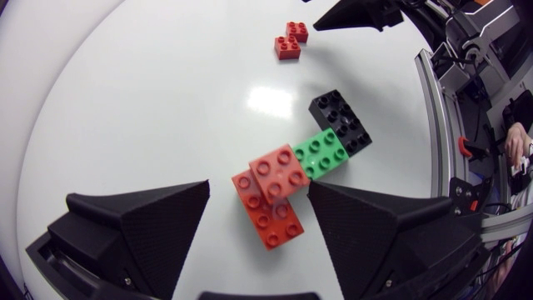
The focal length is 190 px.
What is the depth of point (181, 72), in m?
0.25
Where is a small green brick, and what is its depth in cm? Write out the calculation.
Pixel: (321, 152)
Edges: (311, 137), (329, 170)
Apparent span = sqrt((329 - 311)^2 + (170 - 137)^2) = 38 px
Actual span ≈ 3.0 cm
Depth = focal length * actual span / apparent span = 190 * 3.0 / 38 = 15.0 cm
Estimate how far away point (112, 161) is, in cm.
20.1
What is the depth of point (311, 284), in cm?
15.1
